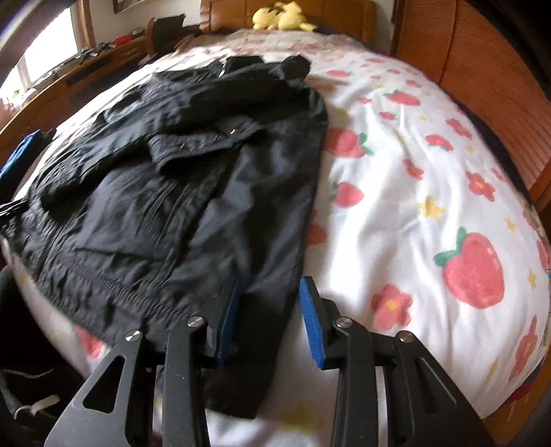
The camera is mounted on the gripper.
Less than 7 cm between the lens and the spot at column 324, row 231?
nope
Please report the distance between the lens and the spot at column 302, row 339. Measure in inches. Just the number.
4.6
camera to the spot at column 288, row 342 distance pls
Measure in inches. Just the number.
4.5
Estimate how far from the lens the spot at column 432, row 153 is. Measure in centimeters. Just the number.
21.5
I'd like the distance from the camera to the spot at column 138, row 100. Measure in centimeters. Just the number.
36.7
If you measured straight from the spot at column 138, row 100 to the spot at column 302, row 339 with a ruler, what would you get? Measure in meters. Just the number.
0.569
